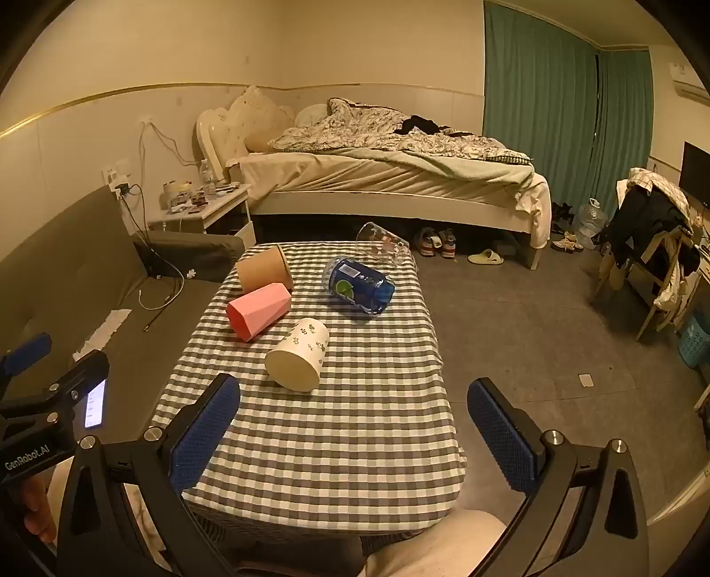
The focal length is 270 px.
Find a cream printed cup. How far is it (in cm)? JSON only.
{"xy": [300, 354], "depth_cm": 30.3}
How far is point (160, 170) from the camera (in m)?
1.044
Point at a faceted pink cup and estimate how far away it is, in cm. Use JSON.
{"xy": [258, 310], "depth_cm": 38.8}
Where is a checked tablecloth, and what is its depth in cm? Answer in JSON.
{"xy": [337, 444], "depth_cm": 27.8}
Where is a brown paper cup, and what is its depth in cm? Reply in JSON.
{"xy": [265, 267], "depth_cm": 44.3}
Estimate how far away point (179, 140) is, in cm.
111.6
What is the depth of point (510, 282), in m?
1.412
